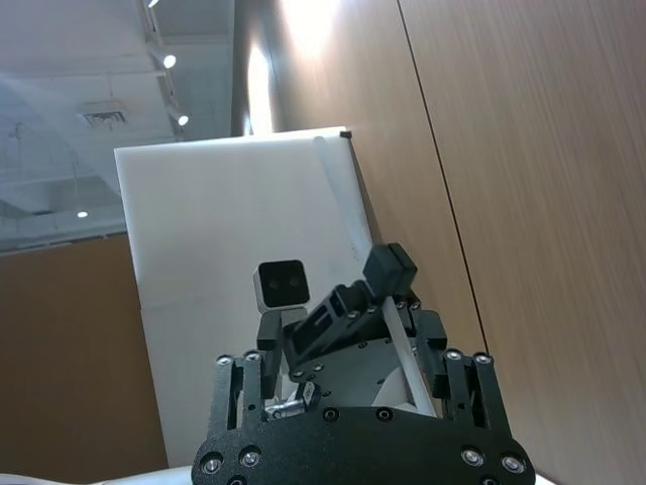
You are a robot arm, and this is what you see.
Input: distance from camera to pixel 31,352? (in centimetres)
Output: 71.5cm
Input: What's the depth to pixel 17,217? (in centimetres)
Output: 443.6cm
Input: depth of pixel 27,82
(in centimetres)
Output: 309.0cm
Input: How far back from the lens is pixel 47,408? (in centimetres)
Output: 71.3cm
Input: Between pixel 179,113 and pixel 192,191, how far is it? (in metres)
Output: 3.607m
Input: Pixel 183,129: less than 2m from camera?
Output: no
